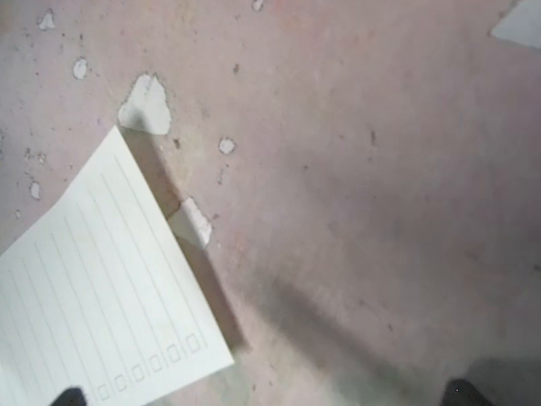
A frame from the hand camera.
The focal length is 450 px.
What's the camera's distance to the point at (478, 77)? No need to be exact. Spell it out.

Four inches.

How far are the point at (332, 172) and the point at (369, 398) from each other? No need to be exact. Spell it out.

Two inches.

Let me know whether the point at (252, 65) is farther from the camera than 3.2 inches. (yes/no)

Yes.

How far away does the point at (332, 172) sit from the point where this was shot? No need to be exact. Spell it out.

Four inches.

Report the point-to-point distance between the point at (252, 65) and the point at (478, 77). No need to be exact. Spell it out.

Two inches.

